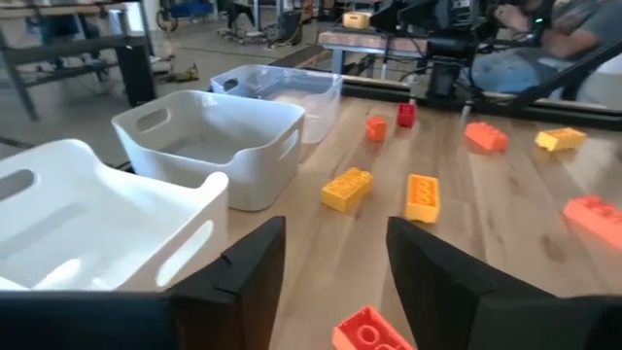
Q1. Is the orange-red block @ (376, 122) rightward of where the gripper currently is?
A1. yes

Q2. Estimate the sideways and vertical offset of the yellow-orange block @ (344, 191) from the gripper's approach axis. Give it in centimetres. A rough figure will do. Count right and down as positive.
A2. +2, +8

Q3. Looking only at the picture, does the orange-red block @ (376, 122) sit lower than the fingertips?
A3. no

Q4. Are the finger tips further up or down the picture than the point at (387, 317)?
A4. up

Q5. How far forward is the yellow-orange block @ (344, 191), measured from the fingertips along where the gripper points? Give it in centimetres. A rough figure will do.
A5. 22

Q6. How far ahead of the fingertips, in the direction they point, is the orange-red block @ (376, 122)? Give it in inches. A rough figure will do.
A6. 16

